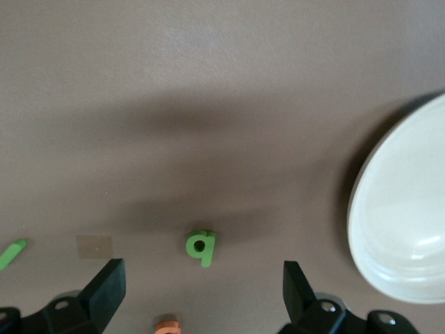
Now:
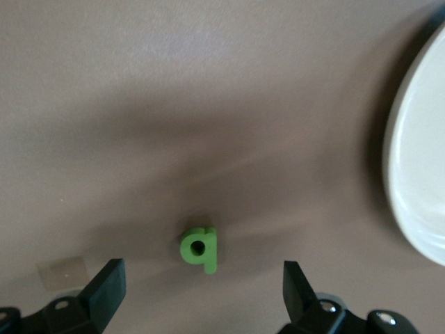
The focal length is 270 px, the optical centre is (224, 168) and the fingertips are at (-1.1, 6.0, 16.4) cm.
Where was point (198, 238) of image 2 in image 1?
[200, 238]
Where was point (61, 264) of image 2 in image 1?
[94, 238]
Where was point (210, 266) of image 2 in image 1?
[206, 260]
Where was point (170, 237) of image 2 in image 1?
[179, 233]
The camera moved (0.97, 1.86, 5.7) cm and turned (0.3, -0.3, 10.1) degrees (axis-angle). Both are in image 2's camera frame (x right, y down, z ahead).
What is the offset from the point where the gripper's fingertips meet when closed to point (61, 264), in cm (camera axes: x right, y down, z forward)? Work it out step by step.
Same point in image 1: (94, 238)
Lens distortion: small
With the camera's turn undone = (94, 238) rotated by (-0.3, 0.3, -10.1) degrees = (110, 261)
Disparity in x = 110 - 61 = 49 px
Pixels from centre = 110 - 224 = -114 px
Depth = (focal length × move right - pixels from centre × move ahead) / disparity = (270 × 0.97 - (-114) × 5.7) / 49 = (261.9 - (-649.8)) / 49 = 911.7 / 49 = 18.6 cm
Right of the camera ≈ -11.4 cm
Down from the camera ≈ 6.7 cm
Offset = (right, down, depth) - fingertips = (-11.4, 6.7, 18.6) - (-1.1, 6.0, 16.4) = (-10.3, 0.7, 2.2) cm
Would closing now pinch that exact spot? no
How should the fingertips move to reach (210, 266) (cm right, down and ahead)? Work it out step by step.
Same point in image 1: (206, 260)
Lens distortion: small
With the camera's turn undone = (206, 260) rotated by (-0.3, 0.3, -10.1) degrees = (224, 263)
Disparity in x = 224 - 210 = 14 px
Pixels from centre = 224 - 224 = 0 px
Depth = (focal length × move right - pixels from centre × move ahead) / disparity = (270 × 0.97 - 0 × 5.7) / 14 = (261.9 - 0) / 14 = 261.9 / 14 = 18.7 cm
Right of the camera = (x - centre x) × depth / focal length = (210 - 224) × 18.7 / 270 = -1.0 cm
Down from the camera = (y - centre y) × depth / focal length = (266 - 168) × 18.7 / 270 = 6.8 cm
Offset = (right, down, depth) - fingertips = (-1.0, 6.8, 18.7) - (-1.1, 6.0, 16.4) = (0.1, 0.8, 2.3) cm
Would closing now pinch that exact spot? no
